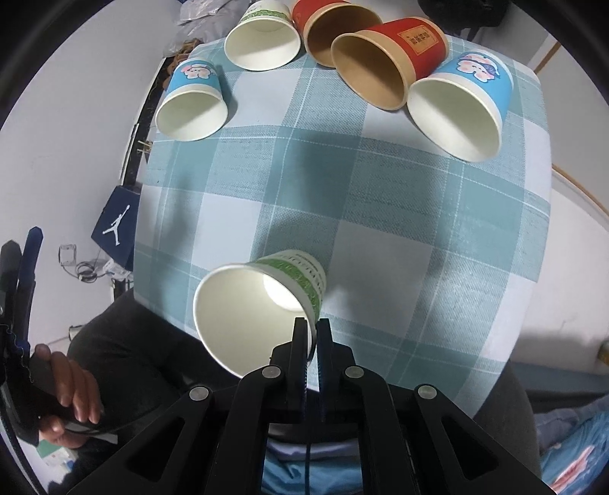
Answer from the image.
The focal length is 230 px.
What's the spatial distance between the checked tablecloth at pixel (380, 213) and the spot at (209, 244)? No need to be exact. I'd say 0.16 m.
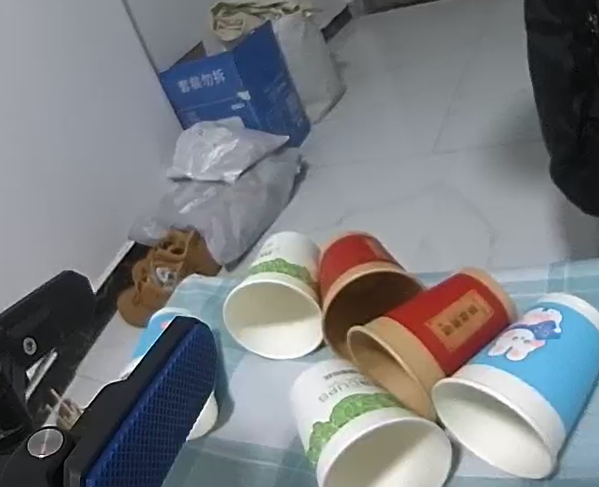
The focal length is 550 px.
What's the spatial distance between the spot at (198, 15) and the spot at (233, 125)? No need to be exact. I'd say 0.48 m.
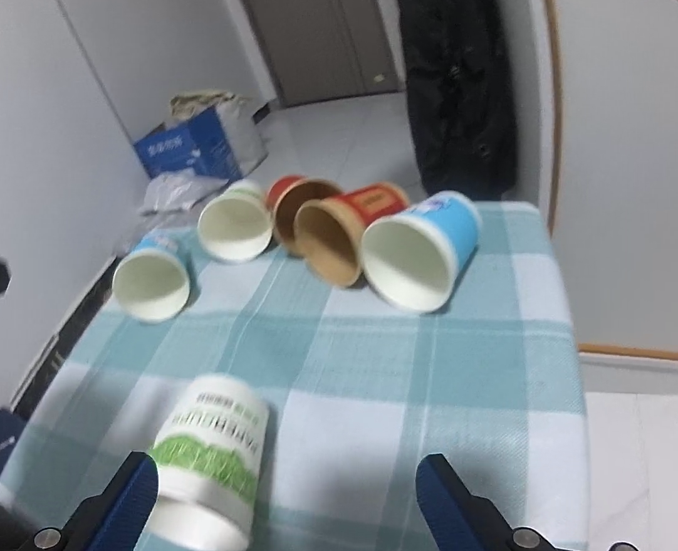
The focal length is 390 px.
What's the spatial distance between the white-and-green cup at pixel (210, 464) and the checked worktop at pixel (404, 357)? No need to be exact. I'd say 0.14 m.
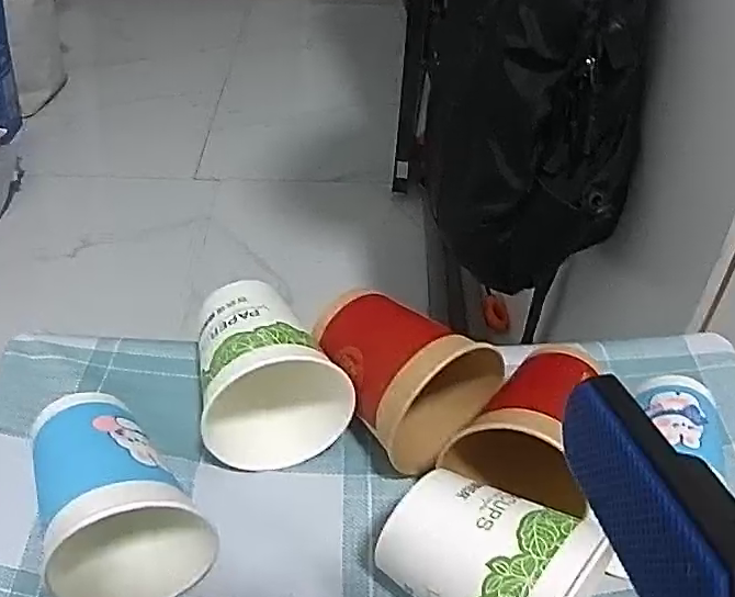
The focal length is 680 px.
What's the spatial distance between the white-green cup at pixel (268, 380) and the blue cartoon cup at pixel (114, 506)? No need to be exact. I'd say 0.11 m.
